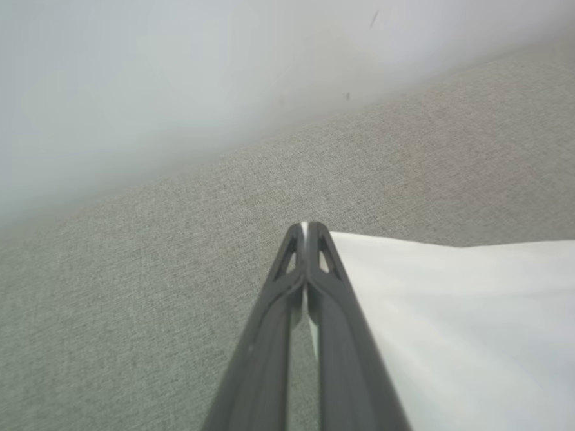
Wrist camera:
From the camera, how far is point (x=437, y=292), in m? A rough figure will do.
about 0.16 m
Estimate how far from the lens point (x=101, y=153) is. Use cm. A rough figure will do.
about 35 cm
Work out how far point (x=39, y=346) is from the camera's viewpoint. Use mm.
about 159 mm
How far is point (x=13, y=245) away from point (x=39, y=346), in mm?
about 86 mm
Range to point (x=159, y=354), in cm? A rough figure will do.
about 15 cm
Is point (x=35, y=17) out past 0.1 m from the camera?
yes
